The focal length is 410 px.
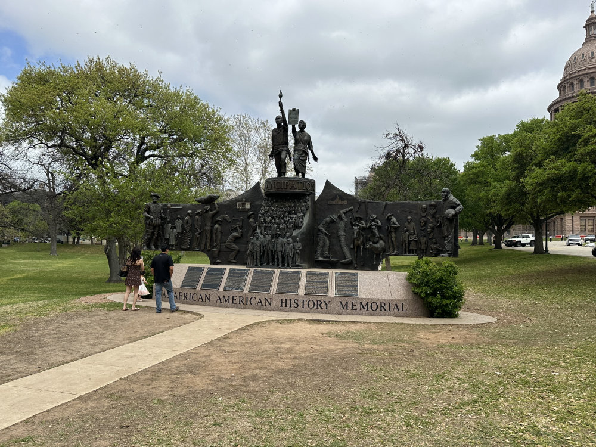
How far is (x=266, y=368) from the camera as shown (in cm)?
659

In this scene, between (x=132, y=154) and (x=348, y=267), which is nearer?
(x=348, y=267)

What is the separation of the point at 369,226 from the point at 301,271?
298 cm

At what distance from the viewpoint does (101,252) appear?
59031 millimetres

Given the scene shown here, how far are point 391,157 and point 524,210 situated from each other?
9.95 metres

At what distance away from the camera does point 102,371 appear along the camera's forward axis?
644 cm

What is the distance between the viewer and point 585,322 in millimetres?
11492

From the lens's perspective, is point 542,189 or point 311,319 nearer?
point 311,319

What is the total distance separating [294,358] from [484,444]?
3.63m

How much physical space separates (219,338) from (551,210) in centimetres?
2301

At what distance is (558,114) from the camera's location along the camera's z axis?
23.4m

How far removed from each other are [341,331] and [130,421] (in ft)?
18.9

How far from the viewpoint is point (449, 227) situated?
44.2 ft

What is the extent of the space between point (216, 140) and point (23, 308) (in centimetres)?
1607

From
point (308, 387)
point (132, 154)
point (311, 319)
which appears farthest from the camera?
point (132, 154)

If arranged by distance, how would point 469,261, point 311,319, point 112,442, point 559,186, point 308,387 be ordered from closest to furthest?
1. point 112,442
2. point 308,387
3. point 311,319
4. point 559,186
5. point 469,261

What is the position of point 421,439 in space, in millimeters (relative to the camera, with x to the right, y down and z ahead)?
(1240, 2167, 4156)

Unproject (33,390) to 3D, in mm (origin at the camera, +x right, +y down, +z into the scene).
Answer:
(-3578, 2250, 5598)

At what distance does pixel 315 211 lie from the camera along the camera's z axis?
49.6 ft

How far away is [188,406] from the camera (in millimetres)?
5039

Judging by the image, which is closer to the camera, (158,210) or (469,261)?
(158,210)

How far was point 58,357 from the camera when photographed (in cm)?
729

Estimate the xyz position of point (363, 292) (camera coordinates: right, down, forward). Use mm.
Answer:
(1924, 2012, 12109)
